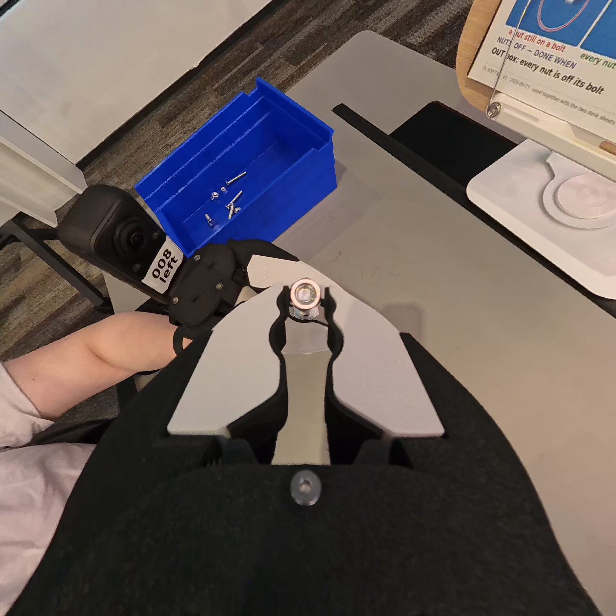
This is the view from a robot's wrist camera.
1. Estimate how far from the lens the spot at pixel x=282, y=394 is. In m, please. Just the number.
0.072
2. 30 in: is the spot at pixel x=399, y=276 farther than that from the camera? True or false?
false
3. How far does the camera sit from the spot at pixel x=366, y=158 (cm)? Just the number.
43.9
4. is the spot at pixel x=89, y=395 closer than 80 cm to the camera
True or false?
true
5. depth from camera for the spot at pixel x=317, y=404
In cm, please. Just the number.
34.2
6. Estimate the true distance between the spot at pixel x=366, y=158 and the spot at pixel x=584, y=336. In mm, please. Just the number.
382
